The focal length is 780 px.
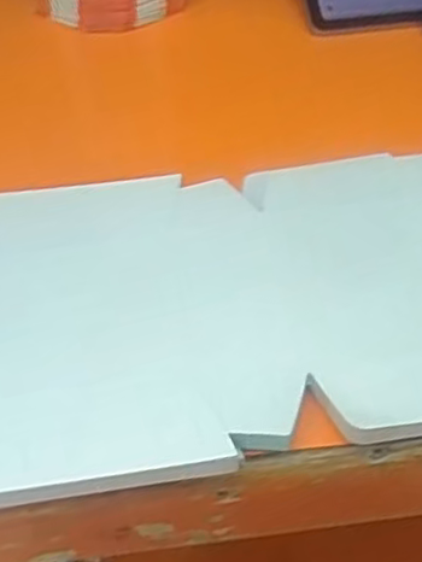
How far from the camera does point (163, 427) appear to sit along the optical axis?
1.045 ft

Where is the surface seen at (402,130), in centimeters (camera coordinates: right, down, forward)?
(12.9, -10.1, 52.1)

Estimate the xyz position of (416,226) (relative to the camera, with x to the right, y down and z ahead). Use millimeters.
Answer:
(108, -29, 402)

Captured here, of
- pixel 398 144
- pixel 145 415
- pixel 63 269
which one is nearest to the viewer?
pixel 145 415

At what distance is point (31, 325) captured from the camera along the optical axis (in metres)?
0.367

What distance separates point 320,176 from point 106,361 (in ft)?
0.557

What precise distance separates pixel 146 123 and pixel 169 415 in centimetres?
28.8

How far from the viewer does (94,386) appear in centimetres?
33.9

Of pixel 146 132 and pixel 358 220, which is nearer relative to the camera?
pixel 358 220

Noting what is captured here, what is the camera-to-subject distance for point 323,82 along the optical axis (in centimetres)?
55.7

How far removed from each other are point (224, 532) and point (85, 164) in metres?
0.280

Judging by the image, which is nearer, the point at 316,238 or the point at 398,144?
the point at 316,238

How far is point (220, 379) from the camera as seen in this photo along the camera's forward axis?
1.102 ft

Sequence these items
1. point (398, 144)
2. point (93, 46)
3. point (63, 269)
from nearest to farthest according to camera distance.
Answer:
point (63, 269), point (398, 144), point (93, 46)

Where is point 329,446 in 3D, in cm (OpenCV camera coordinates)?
(5.0, 7.0, 32.5)

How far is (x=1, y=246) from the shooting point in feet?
1.312

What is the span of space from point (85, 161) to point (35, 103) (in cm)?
5.6

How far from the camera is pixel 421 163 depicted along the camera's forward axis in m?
0.445

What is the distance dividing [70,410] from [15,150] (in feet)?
0.869

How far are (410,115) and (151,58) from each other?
0.619 ft

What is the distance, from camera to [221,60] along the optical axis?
1.877 ft

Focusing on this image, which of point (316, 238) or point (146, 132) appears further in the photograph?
point (146, 132)

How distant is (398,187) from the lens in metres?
0.428
